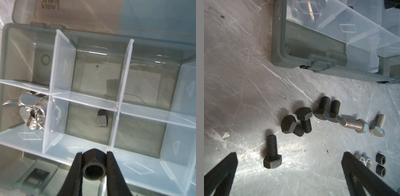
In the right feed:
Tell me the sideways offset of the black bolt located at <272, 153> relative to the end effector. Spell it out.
left: two centimetres
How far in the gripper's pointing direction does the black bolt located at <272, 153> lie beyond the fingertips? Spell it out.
three centimetres
